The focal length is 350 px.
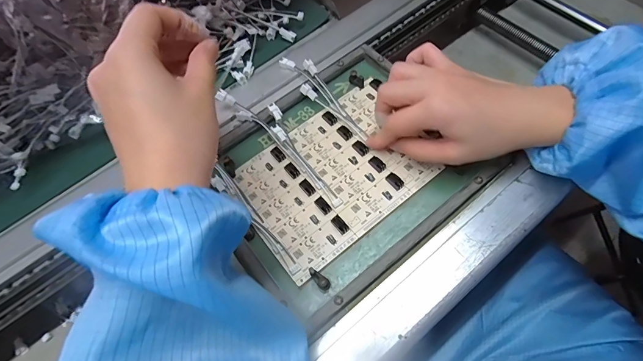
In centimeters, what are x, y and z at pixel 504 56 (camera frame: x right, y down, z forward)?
(26.9, -18.2, 50.1)

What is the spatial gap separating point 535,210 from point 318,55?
26.6cm

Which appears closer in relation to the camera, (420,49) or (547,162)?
(547,162)

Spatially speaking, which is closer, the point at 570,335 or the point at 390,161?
the point at 390,161

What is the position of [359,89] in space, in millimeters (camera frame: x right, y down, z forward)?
(41, -97, 371)

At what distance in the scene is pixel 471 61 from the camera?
0.511 metres

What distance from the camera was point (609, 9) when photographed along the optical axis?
0.534 metres

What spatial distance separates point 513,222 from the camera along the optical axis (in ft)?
0.917

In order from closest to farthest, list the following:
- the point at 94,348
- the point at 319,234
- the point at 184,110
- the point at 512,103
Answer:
the point at 94,348
the point at 184,110
the point at 512,103
the point at 319,234

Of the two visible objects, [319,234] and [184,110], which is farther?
[319,234]

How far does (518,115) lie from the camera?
0.852 ft

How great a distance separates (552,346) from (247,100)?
43.9 centimetres

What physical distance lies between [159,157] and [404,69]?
203 mm

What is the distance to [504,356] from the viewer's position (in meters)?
0.388

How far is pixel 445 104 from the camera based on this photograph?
0.863 ft

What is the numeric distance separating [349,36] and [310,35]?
0.049 metres

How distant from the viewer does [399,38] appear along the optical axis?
1.394ft

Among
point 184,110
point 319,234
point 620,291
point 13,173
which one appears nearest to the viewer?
point 184,110

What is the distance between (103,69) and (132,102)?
2.6cm

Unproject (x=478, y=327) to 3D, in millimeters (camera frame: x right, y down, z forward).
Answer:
(201, 189, 428)

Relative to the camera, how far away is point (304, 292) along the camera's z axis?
0.926ft

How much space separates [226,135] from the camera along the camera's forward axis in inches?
13.79

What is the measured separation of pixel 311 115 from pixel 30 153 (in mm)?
279
